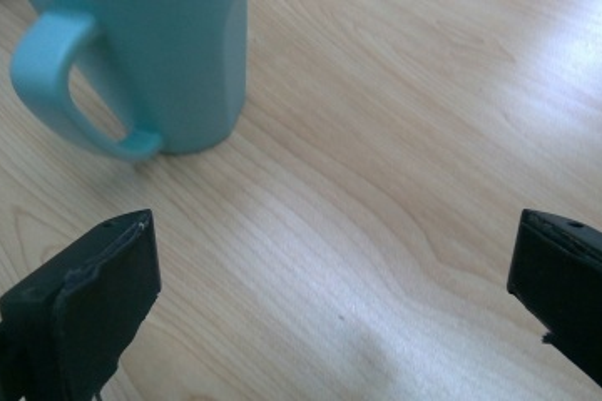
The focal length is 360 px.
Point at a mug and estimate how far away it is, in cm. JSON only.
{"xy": [156, 50], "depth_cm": 14.0}
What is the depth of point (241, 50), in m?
0.177
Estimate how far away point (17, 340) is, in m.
0.054
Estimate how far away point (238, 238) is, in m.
0.179
